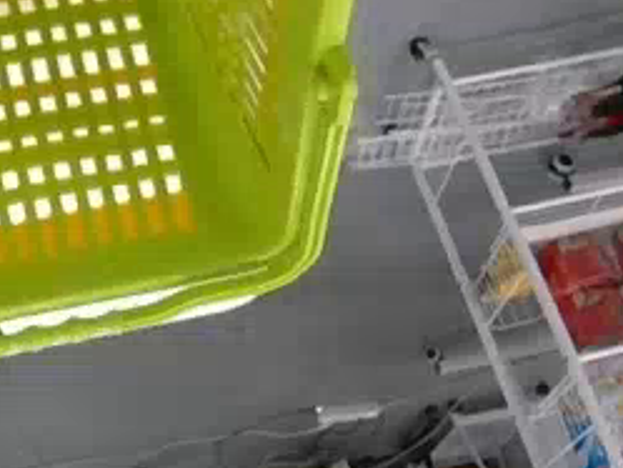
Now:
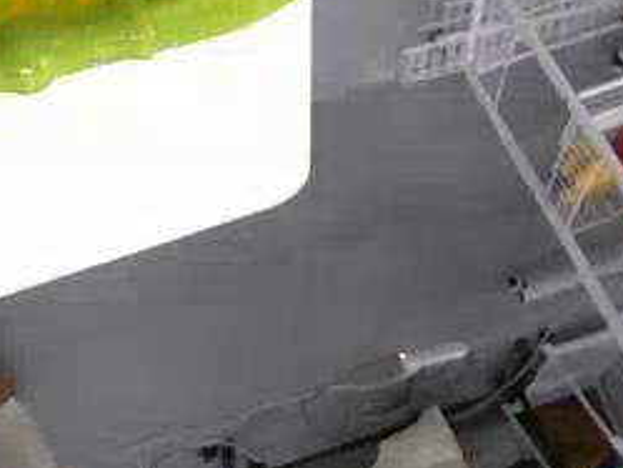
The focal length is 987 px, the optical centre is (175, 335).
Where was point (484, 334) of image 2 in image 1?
[397, 397]
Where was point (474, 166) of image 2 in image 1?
[409, 245]
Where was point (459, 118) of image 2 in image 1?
[398, 199]
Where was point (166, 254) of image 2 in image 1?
hidden
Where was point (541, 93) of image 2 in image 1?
[477, 190]
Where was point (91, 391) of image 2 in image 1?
[15, 412]
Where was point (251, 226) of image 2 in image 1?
hidden
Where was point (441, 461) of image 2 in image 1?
out of view
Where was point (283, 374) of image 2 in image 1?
[204, 414]
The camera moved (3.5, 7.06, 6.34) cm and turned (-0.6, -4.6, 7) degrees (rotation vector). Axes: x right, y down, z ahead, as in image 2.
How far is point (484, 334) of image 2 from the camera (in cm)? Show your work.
Same point in image 1: (397, 397)
Lens distortion: small
With the camera's turn undone = (397, 397) rotated by (0.6, 4.6, -7) degrees = (487, 355)
Shift in y = 355 − 334 = 21 px
Pixels from centre = 355 − 335 = 20 px
Depth = (focal length × move down − pixels from centre × move ahead) / shift = (987 × 7.06 − 20 × 6.34) / 21 = (6968.22 − 126.8) / 21 = 6841.42 / 21 = 325.8 cm
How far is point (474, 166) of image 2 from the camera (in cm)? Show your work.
Same point in image 1: (409, 245)
Lens distortion: small
With the camera's turn undone = (409, 245) rotated by (0.6, 4.6, -7) degrees = (481, 199)
Shift in y = 199 − 166 = 33 px
Pixels from centre = 199 − 335 = -136 px
Depth = (focal length × move down − pixels from centre × move ahead) / shift = (987 × 7.06 − (-136) × 6.34) / 33 = (6968.22 − (-862.24)) / 33 = 7830.46 / 33 = 237.3 cm
